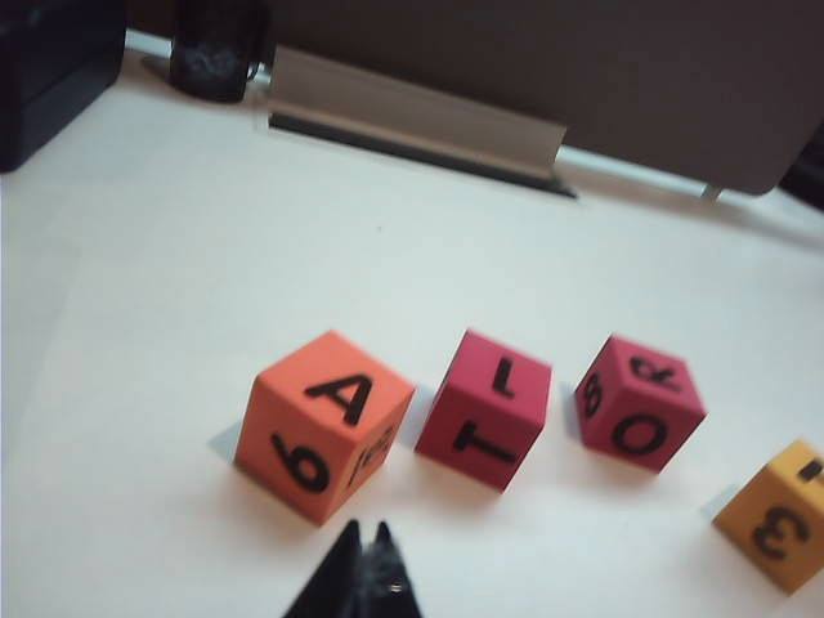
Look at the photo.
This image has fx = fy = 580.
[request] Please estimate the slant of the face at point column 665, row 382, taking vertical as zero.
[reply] roughly 90 degrees
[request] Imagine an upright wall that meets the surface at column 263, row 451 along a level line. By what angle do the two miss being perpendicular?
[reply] roughly 87 degrees
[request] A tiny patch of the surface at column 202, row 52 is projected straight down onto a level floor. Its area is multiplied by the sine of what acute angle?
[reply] roughly 2 degrees
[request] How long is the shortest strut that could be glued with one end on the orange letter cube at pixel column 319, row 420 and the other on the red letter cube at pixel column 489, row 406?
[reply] roughly 2.0cm
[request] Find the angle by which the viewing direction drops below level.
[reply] roughly 33 degrees
